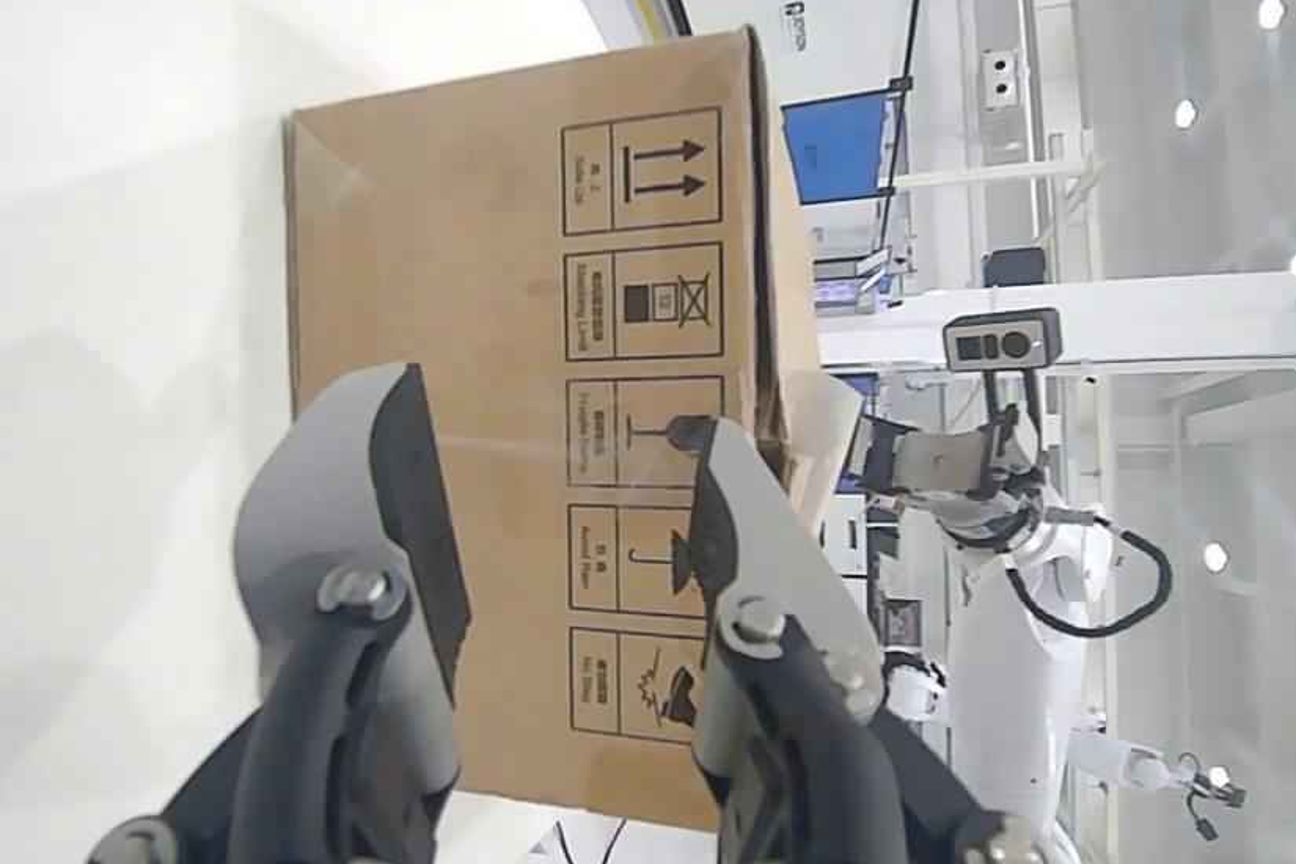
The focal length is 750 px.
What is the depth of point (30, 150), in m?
0.18
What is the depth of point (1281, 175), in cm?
519.0
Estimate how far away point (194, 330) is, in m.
0.23
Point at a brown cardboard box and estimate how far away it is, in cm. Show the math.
Position in the image: (585, 245)
Edges: (537, 68), (581, 806)
Size in the image = √((581 − 537)² + (806 − 68)²) = 739 px
Actual size ≈ 22.6 cm
Distance = focal length × actual size / size in the image = 750 × 22.6 / 739 = 22.9 cm
